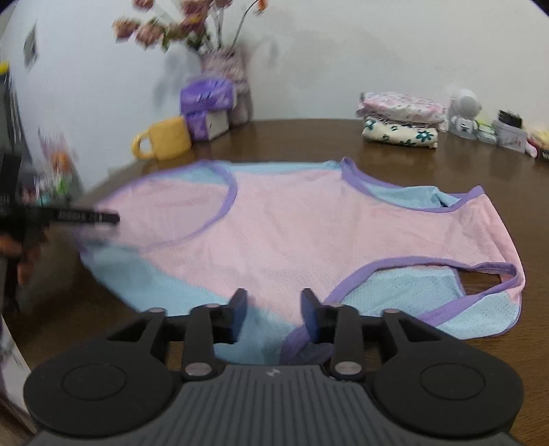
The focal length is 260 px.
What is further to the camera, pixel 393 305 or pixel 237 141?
pixel 237 141

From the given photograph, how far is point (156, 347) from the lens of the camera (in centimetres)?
6.8

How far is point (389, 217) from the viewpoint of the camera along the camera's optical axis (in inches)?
9.63

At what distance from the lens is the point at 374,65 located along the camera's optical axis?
54.8cm

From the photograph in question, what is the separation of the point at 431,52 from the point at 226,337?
773 mm

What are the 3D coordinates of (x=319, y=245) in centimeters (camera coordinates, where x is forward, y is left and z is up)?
(22.6, -4.0, -1.2)

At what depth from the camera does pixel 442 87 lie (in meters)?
0.504

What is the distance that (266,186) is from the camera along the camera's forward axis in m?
0.332

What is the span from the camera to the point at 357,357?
0.061 m

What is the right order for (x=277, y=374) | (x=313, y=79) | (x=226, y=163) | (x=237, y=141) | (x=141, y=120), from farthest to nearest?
(x=141, y=120)
(x=313, y=79)
(x=237, y=141)
(x=226, y=163)
(x=277, y=374)

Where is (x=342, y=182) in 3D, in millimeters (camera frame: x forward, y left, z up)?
(316, -87, 64)

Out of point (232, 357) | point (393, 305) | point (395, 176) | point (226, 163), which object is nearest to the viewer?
point (232, 357)

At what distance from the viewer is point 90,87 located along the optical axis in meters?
0.905

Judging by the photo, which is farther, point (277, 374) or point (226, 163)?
point (226, 163)

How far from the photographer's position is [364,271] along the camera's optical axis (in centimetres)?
19.1

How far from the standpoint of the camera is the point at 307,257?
0.214 meters

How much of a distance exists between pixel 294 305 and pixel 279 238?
80mm

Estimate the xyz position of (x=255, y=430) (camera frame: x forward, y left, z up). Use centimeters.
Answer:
(3.7, 0.4, -3.7)

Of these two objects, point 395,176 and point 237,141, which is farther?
point 237,141

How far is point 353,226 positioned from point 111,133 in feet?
4.259

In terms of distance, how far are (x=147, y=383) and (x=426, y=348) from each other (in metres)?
0.074

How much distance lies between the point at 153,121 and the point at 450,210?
3.482ft

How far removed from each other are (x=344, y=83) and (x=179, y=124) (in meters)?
0.456
